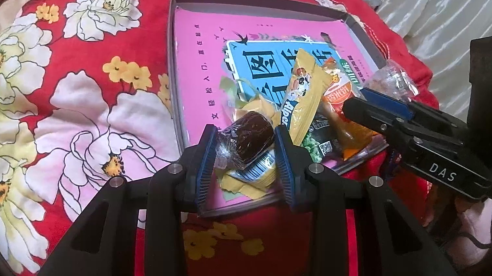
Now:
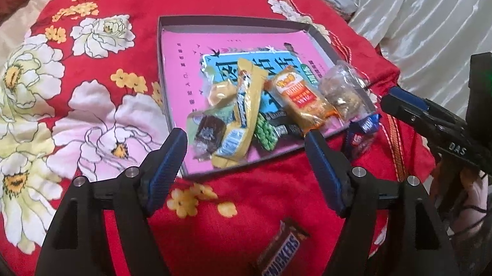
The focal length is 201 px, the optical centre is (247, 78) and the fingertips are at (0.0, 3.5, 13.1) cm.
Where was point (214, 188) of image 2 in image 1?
[239, 227]
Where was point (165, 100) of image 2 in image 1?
[175, 99]
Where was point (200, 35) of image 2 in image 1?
[224, 16]
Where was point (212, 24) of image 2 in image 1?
[239, 3]
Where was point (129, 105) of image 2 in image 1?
[126, 106]
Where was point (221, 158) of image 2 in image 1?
[250, 186]
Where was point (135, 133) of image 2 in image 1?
[134, 144]
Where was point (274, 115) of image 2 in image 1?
[318, 125]
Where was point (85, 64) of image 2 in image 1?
[76, 48]
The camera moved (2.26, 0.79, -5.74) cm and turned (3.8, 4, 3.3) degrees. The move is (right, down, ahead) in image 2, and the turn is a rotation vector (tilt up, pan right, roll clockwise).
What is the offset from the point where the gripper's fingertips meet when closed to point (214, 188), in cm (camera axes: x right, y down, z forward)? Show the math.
Match in image 1: (239, 227)
Lens distortion: too large to triangulate
Depth: about 15.6 cm
Right of the camera: about -3.0 cm
Down from the camera: about 9.7 cm
Offset = (right, down, depth) - fingertips = (-3.0, 9.7, 15.6) - (0.0, 3.5, 13.1) = (-3.0, 6.2, 2.5) cm
Between the fingers? no
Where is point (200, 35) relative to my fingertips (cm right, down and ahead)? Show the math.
Match in image 1: (224, 16)
Lens distortion: small
With the camera's turn undone = (224, 16) rotated by (-3.8, -4, -3.3) degrees = (207, 32)
Shift in x = 207 - 200 = 7 px, too small to triangulate
Depth: about 30.4 cm
Right of the camera: about -7.4 cm
Down from the camera: about -6.8 cm
Offset = (right, down, depth) - fingertips = (-7.4, -6.8, 30.4) - (0.0, 3.5, 13.1) = (-7.4, -10.3, 17.3) cm
Between the fingers? no
